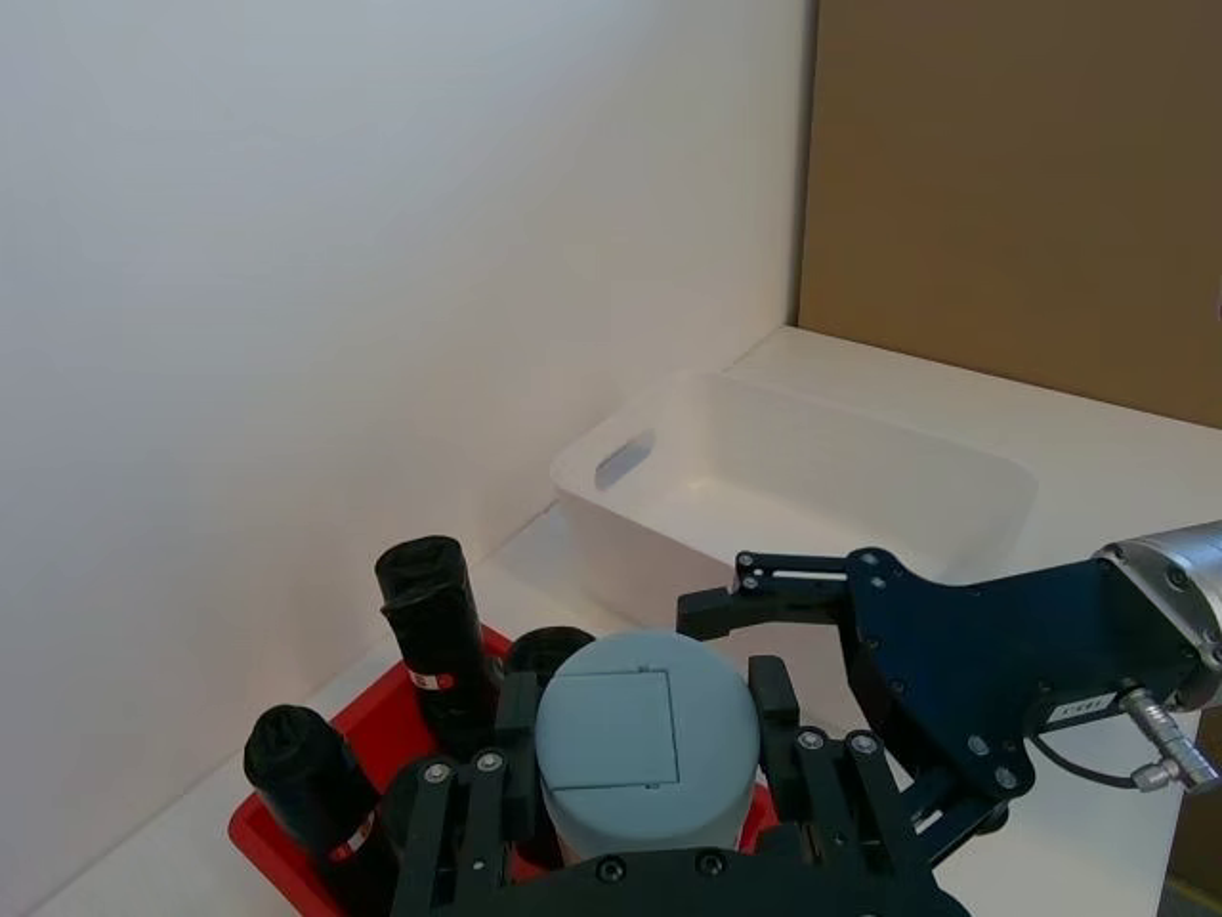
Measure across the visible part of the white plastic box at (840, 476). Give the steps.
Real size ≈ 30.8 cm
Opposite edges: (566, 517), (989, 454)
Size in pixels = √((989 − 566)² + (517 − 454)²) = 428 px
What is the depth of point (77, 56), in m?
0.34
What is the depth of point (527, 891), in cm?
12.4
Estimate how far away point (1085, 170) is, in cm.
69.2
